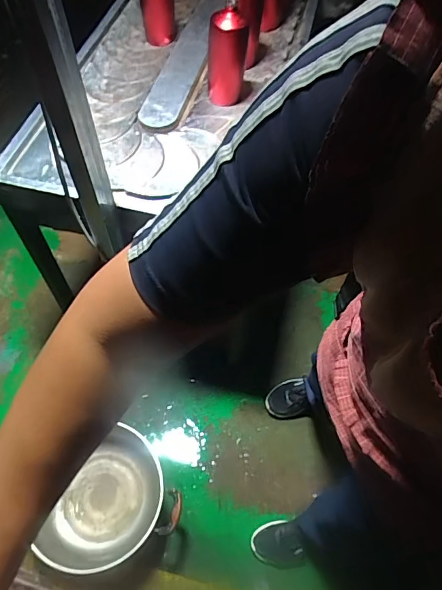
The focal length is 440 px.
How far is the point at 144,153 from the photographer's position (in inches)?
35.82

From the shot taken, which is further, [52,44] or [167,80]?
[167,80]

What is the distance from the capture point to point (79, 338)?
293 mm

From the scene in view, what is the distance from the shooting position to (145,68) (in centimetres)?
105.8

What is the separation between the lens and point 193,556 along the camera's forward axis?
3.631 ft

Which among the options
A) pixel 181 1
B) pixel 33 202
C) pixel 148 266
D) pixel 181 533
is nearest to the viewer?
pixel 148 266

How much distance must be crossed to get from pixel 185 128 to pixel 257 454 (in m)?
0.891

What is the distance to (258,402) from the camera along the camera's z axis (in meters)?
1.340

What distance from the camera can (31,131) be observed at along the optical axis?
0.903 meters

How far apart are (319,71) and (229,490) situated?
119.1 centimetres

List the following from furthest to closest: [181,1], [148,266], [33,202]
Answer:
[181,1], [33,202], [148,266]

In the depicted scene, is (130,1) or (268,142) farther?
(130,1)

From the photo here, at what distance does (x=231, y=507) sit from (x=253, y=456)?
15.1 cm

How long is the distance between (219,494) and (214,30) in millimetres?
1115

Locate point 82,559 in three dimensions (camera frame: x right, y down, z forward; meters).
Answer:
(-0.328, 0.627, 1.007)

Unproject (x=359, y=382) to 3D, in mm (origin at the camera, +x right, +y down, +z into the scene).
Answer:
(159, 101, 508)

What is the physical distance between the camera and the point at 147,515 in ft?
3.413

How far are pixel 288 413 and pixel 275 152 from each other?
1.158 m

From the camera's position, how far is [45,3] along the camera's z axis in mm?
488

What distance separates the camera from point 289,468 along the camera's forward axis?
1.239m

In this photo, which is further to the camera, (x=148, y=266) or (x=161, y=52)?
(x=161, y=52)

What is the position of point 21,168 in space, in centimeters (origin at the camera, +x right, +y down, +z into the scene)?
(-40.7, -25.6, 87.4)

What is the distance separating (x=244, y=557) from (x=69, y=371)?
1053 millimetres
